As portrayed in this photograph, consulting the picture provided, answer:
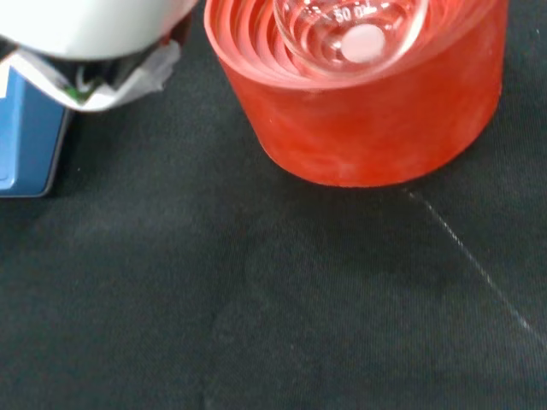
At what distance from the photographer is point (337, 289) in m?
0.160

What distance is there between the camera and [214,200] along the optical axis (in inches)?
7.55

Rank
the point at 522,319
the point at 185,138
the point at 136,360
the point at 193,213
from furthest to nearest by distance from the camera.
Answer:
the point at 185,138 > the point at 193,213 > the point at 136,360 > the point at 522,319

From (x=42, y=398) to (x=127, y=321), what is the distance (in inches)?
1.37

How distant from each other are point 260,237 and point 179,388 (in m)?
0.054

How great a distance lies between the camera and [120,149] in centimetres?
22.0

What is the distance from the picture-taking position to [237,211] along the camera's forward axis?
0.610 feet

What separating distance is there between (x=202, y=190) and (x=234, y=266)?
3.6 centimetres

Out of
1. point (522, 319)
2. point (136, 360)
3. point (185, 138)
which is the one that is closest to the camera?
point (522, 319)

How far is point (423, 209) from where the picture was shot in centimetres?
16.6

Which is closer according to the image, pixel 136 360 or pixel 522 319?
pixel 522 319

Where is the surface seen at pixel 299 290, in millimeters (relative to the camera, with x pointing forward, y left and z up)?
(163, -8, -27)

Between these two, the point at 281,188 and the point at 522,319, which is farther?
the point at 281,188

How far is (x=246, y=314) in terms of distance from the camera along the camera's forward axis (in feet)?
0.537

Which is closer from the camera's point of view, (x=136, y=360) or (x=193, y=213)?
(x=136, y=360)

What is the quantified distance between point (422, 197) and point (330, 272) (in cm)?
3.8

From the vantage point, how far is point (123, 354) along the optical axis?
16.9 centimetres

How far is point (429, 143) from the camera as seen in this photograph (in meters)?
0.162

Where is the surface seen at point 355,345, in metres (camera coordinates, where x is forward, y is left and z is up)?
(0.149, -0.023, -0.040)

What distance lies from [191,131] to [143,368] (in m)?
0.096

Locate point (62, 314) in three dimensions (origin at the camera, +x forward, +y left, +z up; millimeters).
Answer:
(183, 74, -38)

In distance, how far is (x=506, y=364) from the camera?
0.446ft

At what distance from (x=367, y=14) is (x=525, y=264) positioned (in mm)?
85
